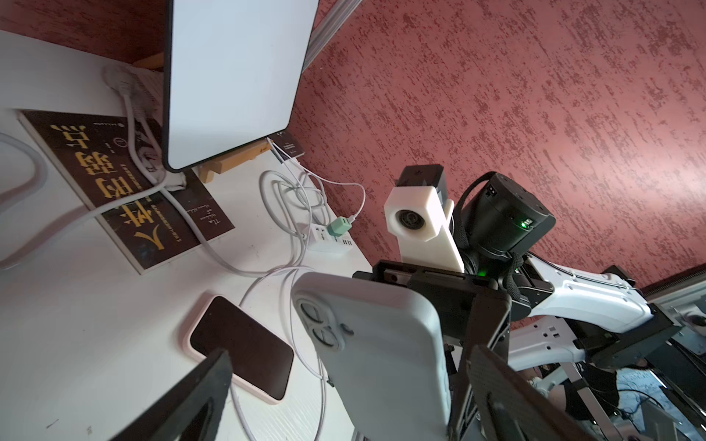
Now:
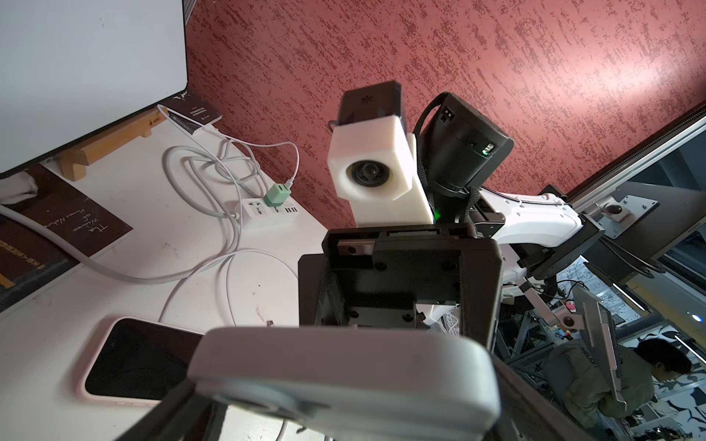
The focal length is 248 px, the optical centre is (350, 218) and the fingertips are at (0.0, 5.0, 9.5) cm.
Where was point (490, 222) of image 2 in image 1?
[537, 288]
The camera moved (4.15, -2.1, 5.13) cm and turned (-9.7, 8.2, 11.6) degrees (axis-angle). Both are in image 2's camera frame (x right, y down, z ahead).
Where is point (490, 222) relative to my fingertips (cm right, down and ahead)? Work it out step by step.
Same point in image 1: (537, 288)
Lens distortion: small, but non-square pixels can throw off triangulation
Depth ≈ 26.5 cm
Right of the camera = (x - centre x) * depth / focal length = (490 - 350) * 26.5 / 248 = 15.0 cm
Down from the camera = (y - centre y) * depth / focal length = (222 - 218) * 26.5 / 248 = 0.4 cm
Offset = (right, down, depth) - fingertips = (15.0, 0.4, 26.5) - (0.0, 5.0, 9.5) = (15.0, -4.6, 17.0) cm
Is that point where the fingertips would close? no
